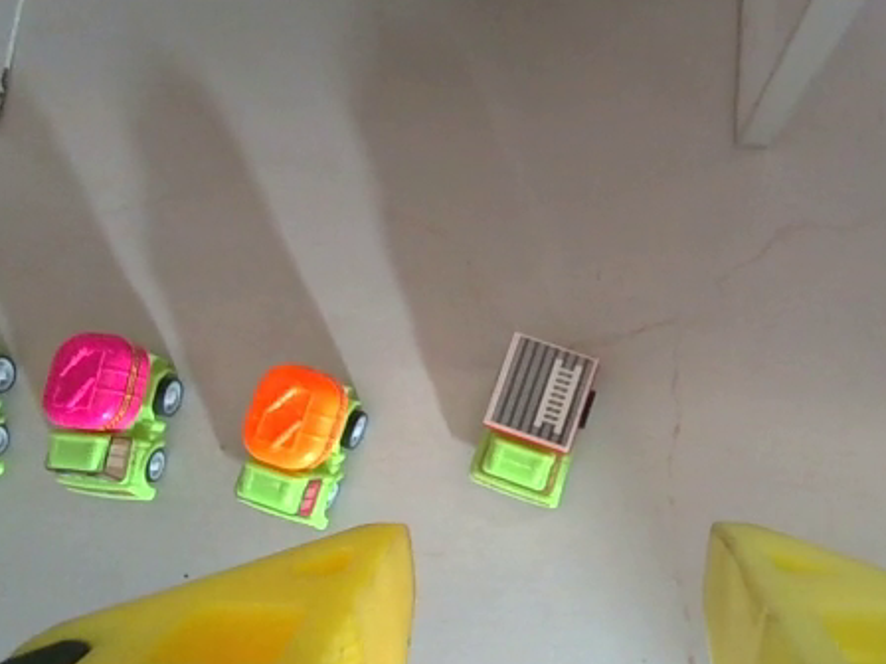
Sliding the ribbed-roof car located at (x=538, y=410) away from the magenta-domed car located at (x=107, y=406)? Push it right or left, as the camera sees it?
right
If the gripper were lined up over the magenta-domed car located at (x=107, y=406) but meant to reach the ribbed-roof car located at (x=538, y=410), which way should it shift in the image, left or right?
right
